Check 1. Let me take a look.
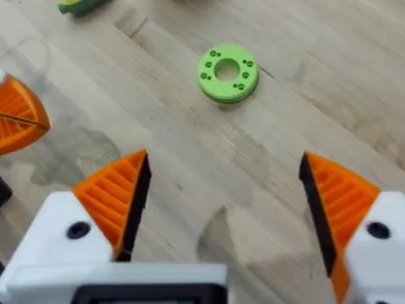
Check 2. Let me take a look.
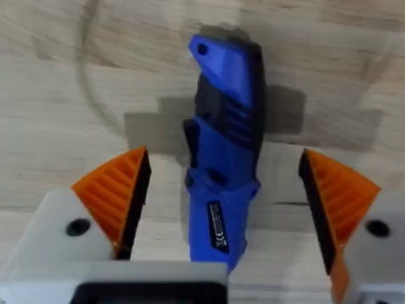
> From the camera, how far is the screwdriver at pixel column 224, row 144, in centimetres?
Depth: 20.2 centimeters.
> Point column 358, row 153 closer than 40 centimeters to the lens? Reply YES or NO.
YES
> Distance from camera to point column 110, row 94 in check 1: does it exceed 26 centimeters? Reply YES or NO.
YES
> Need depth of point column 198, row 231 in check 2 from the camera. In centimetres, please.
Roughly 23.7 centimeters from the viewpoint.
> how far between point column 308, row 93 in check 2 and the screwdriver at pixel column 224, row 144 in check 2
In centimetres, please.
7.6 centimeters or so.
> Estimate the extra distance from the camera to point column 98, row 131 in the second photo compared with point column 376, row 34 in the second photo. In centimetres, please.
Estimated 4.0 centimeters.
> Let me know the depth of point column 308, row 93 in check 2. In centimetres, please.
About 22.2 centimeters.
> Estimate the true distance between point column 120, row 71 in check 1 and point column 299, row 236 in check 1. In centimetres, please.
36.1 centimeters or so.
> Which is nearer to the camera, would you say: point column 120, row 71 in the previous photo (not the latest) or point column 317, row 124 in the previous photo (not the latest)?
The nearer one is point column 317, row 124 in the previous photo (not the latest).
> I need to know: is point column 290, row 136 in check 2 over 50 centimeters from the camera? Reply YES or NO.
NO
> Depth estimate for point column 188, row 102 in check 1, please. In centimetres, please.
Close to 46.1 centimeters.
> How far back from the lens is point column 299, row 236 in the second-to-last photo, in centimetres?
The camera is 38.8 centimeters from point column 299, row 236 in the second-to-last photo.
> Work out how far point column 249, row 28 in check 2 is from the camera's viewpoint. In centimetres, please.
Somewhere near 20.1 centimeters.
